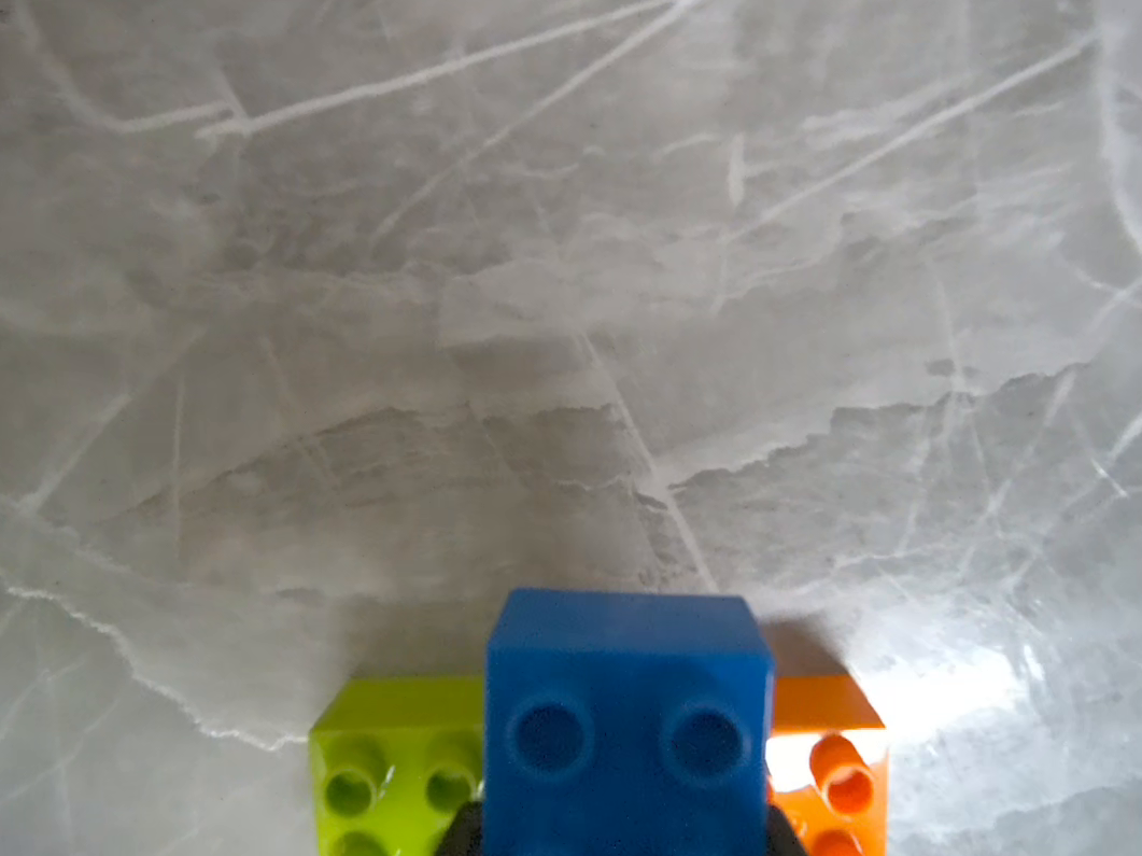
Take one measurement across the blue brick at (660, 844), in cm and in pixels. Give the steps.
Physical size ≈ 3.1 cm
Opposite edges: (484, 839), (762, 847)
Size in the image = √((762 - 484)² + (847 - 839)²) = 278 px
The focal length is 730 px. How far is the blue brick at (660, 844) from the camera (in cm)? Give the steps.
Depth = focal length · physical size / size in the image = 730 · 3.1 / 278 = 8.1 cm
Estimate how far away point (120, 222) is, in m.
0.127
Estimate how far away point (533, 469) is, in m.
0.133
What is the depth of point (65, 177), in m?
0.125
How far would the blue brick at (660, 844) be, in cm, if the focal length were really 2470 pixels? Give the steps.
Depth = focal length · physical size / size in the image = 2470 · 3.1 / 278 = 27.5 cm
